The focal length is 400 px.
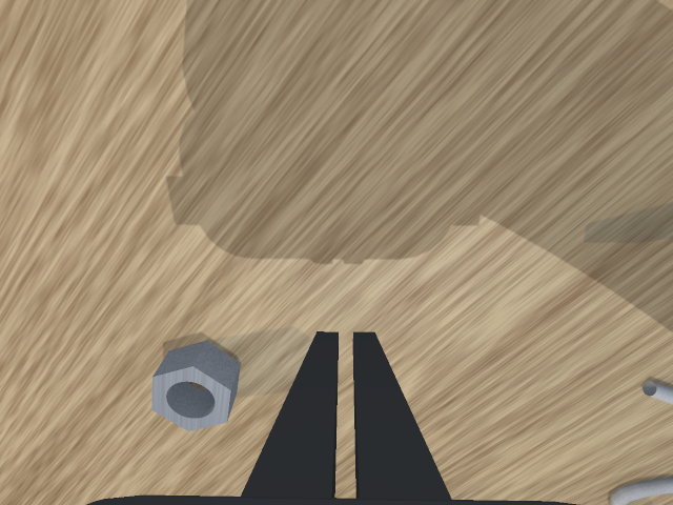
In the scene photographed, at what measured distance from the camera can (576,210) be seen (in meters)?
0.148

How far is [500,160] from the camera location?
0.141m

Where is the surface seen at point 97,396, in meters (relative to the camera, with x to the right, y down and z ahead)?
(-0.114, 0.068, 0.192)

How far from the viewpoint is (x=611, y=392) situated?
0.600 ft

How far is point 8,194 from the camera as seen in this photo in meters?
0.150

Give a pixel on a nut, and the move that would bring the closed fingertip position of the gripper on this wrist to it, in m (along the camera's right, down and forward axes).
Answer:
[190, 398], offset (-0.068, 0.038, 0.055)

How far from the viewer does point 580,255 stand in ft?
0.508

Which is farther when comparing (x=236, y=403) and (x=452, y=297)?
(x=236, y=403)

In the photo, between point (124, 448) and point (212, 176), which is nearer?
point (212, 176)

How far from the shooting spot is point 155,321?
6.80 inches

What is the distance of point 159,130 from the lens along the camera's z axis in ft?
0.457

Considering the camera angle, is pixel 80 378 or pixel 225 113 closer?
pixel 225 113

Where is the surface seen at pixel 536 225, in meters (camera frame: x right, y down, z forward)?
(0.075, -0.010, 0.150)

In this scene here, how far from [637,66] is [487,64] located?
4.7 cm

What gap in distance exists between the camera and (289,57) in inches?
5.07

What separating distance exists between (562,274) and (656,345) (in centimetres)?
5.8

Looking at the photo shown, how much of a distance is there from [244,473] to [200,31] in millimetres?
205

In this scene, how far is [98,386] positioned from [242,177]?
12.7 centimetres
